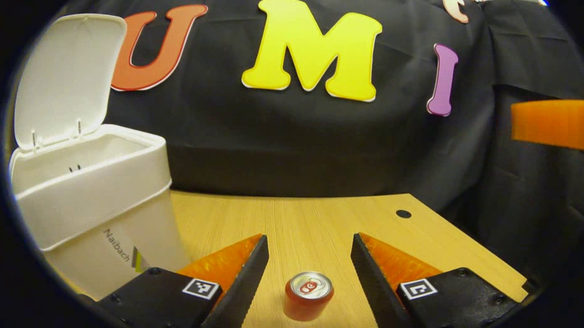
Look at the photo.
Input: As seen in the photo, which lies farther from the camera: the point at (331,107) or the point at (191,280)?
Output: the point at (331,107)
Input: As seen in the photo, which lies farther from the camera: the point at (415,189) or the point at (358,228)?
Output: the point at (415,189)
Input: Q: distance between the point at (358,228) and the point at (415,189)? Roughly is fine.
Output: 35 cm
Input: Is the camera more than 58 cm away from the point at (317,243)?
Output: no
